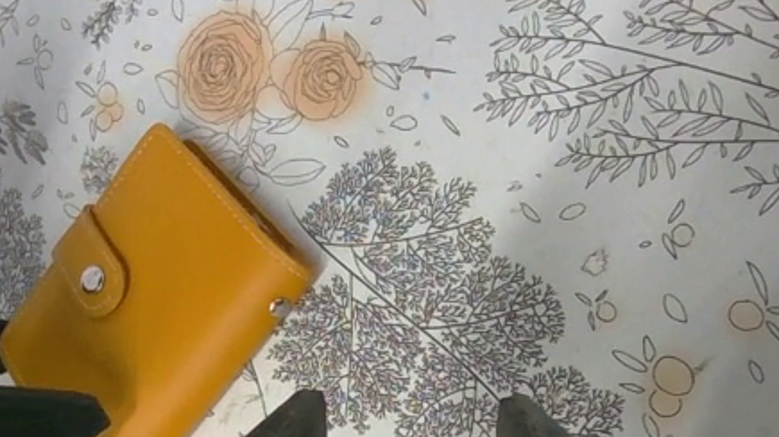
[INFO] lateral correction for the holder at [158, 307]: left
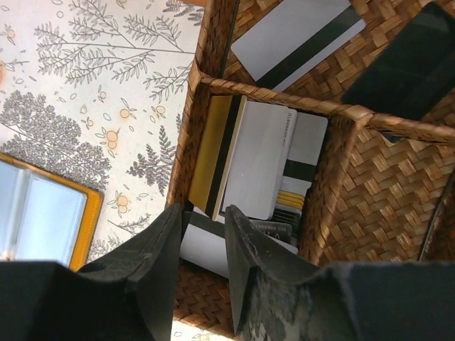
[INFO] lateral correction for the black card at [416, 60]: right
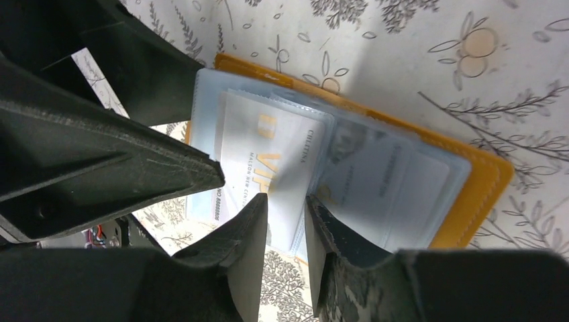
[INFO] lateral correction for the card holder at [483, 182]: right
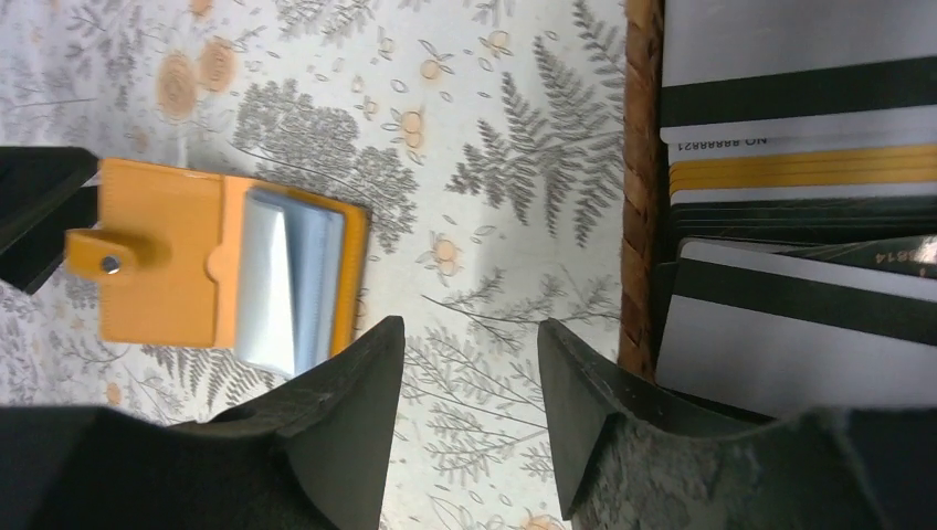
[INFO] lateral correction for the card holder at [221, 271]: left
